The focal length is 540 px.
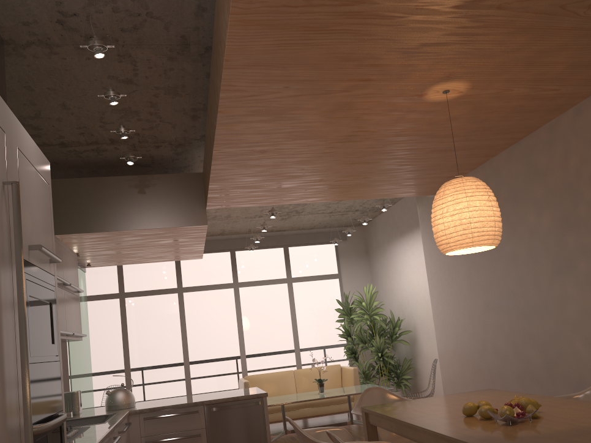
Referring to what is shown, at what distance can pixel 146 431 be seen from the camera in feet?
14.6

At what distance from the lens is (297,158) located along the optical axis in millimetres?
4459

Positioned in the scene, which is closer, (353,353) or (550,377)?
(550,377)

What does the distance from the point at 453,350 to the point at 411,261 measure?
283 cm

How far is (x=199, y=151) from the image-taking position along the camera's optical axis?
5.77 m

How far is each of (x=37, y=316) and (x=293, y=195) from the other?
3.72m

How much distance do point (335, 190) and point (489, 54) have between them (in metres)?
2.62

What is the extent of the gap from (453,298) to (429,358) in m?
2.58

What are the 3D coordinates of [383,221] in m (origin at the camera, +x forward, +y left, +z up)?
(9.75, -1.58, 0.00)

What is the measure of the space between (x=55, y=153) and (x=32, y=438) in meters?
4.27

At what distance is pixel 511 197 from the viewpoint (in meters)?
4.80

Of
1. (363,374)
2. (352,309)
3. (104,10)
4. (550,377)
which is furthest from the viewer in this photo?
(352,309)

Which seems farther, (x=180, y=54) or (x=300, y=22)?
(x=180, y=54)

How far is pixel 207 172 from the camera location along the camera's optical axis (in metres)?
4.95

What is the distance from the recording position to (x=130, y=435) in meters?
4.40

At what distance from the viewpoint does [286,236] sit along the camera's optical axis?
10347mm

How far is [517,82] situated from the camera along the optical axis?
11.6ft

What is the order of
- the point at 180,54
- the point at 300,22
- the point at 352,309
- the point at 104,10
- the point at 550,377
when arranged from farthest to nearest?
1. the point at 352,309
2. the point at 550,377
3. the point at 180,54
4. the point at 104,10
5. the point at 300,22

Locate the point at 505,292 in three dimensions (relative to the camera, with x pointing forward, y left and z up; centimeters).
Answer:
(493, -194, -65)

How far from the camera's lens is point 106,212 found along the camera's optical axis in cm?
551

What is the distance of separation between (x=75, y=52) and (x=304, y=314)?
282 inches

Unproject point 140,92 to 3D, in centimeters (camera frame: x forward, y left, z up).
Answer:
(437, 122, 101)

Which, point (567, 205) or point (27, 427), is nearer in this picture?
point (27, 427)
